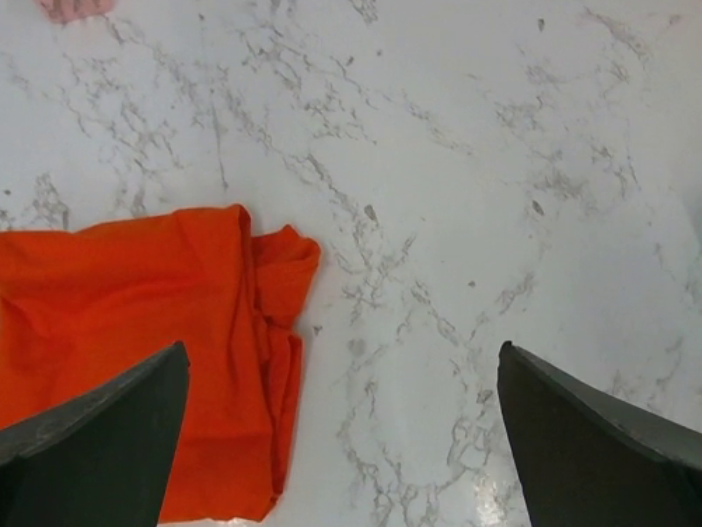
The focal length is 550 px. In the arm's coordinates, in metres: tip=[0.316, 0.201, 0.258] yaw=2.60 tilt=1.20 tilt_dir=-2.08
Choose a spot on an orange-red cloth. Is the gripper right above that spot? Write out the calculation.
Orange-red cloth: pixel (95, 297)
Where the gripper would land: (378, 429)
Offset right in the picture ~ -0.199 m
Offset up in the picture ~ 0.092 m
Picture right, in the arm's axes = (cos(yaw), sin(yaw)) = (cos(2.60), sin(2.60)) = (-0.857, 0.516)
Picture up, in the arm's axes = (-sin(yaw), cos(yaw)) = (-0.516, -0.857)
Move = offset right * picture right + offset up * picture up = -0.199 * (-0.857, 0.516) + 0.092 * (-0.516, -0.857) = (0.123, -0.182) m
Target = tip + move = (0.316, 0.201) + (0.123, -0.182) = (0.439, 0.019) m
Distance to move = sqrt(0.123**2 + (-0.182)**2) = 0.220 m
Lined up (within 0.02 m)? 0.220 >= 0.02, so no
